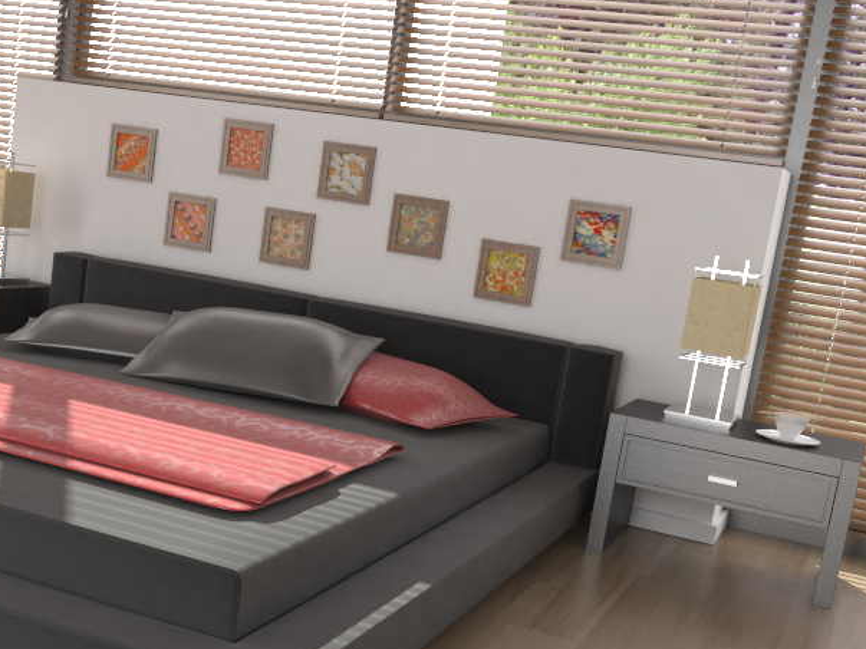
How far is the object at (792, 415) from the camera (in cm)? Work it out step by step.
Edge pixels: (756, 415), (817, 417)
Physical size ~ 17.3 cm
Size in pixels = sqrt((817 - 756)**2 + (417 - 415)**2) = 61 px
Focal length ~ 1270 px
Depth = focal length * physical size / size in pixels = 1270 * 17.3 / 61 = 360.2 cm
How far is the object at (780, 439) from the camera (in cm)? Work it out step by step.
Edge pixels: (755, 433), (819, 443)
Physical size ~ 18.8 cm
Size in pixels = sqrt((819 - 755)**2 + (443 - 433)**2) = 65 px
Depth = focal length * physical size / size in pixels = 1270 * 18.8 / 65 = 367.3 cm
